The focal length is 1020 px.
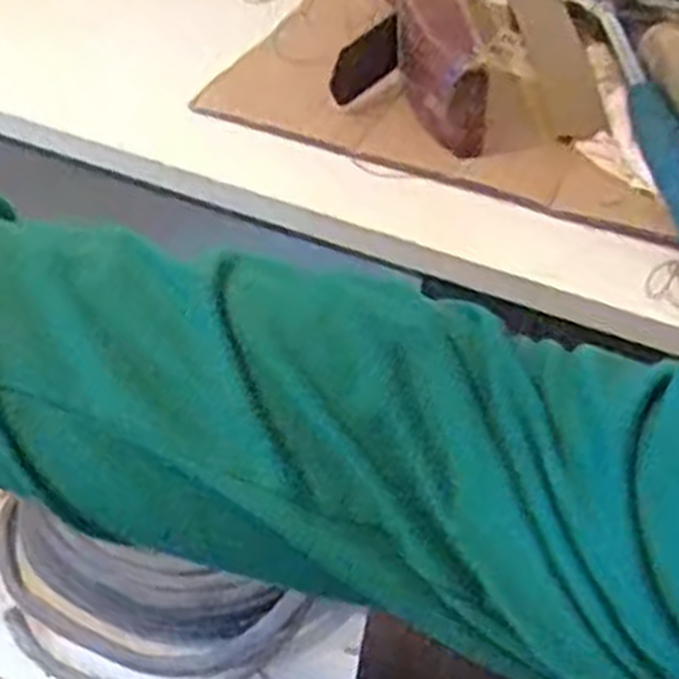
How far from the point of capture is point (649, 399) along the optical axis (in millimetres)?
277

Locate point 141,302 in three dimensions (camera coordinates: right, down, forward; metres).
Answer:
(-0.058, -0.011, 0.297)

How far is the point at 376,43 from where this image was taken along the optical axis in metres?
0.551

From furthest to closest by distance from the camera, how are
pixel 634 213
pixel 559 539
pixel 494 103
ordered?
pixel 494 103 → pixel 634 213 → pixel 559 539

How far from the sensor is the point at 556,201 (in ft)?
1.552

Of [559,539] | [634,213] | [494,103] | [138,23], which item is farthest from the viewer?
[138,23]

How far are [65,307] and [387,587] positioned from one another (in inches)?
4.94

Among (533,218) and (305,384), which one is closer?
(305,384)

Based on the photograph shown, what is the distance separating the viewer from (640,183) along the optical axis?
0.479 m

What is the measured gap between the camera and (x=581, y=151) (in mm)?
508

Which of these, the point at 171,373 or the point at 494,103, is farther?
the point at 494,103

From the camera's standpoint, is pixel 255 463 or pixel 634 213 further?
pixel 634 213

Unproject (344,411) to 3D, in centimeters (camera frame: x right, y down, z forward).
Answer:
(0.2, 2.1, 29.8)

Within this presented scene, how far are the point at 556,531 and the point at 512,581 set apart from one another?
21 mm

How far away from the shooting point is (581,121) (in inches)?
20.97

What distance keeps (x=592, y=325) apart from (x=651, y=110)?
13.2cm

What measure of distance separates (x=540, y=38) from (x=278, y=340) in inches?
13.63

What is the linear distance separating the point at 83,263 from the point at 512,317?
0.219 metres

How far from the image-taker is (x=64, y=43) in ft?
2.176

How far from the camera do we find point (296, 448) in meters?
0.297

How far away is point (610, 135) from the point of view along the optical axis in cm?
51.2

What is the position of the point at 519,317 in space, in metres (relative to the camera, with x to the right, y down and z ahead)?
(0.080, -0.010, 0.458)

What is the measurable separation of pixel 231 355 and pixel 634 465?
11.6cm
